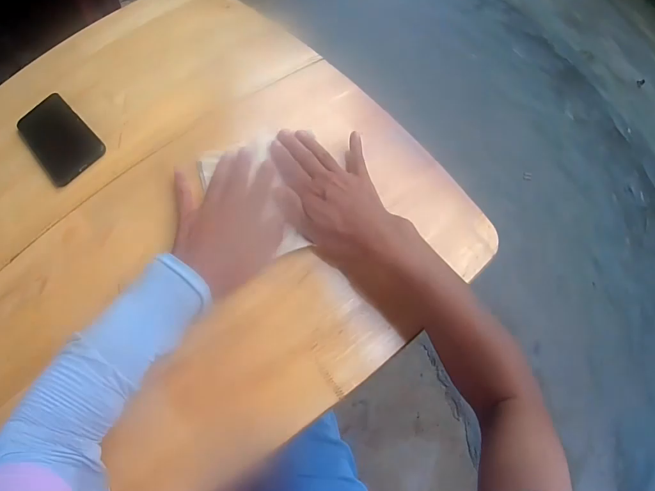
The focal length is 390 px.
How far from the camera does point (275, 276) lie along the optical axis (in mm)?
373

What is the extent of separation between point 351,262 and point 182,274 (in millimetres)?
156

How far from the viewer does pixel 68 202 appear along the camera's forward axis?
382 mm

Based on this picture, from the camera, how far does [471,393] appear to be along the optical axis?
341 mm

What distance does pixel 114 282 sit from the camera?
0.36m

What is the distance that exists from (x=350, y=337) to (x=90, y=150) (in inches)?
14.57

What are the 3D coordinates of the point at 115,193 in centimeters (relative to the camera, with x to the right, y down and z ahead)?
(-23.5, -6.5, 39.4)

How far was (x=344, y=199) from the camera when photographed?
1.275ft

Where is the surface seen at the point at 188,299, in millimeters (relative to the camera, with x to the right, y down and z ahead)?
(-118, 46, 317)

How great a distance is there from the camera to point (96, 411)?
0.25 meters

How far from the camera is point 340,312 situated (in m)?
0.38

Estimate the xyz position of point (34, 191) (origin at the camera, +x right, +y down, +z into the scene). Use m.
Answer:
(-0.352, -0.081, 0.380)

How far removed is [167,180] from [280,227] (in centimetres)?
14.2

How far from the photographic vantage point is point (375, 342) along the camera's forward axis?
37.7 cm

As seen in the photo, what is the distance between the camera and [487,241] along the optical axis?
44.4 centimetres

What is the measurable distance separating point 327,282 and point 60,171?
1.126 feet
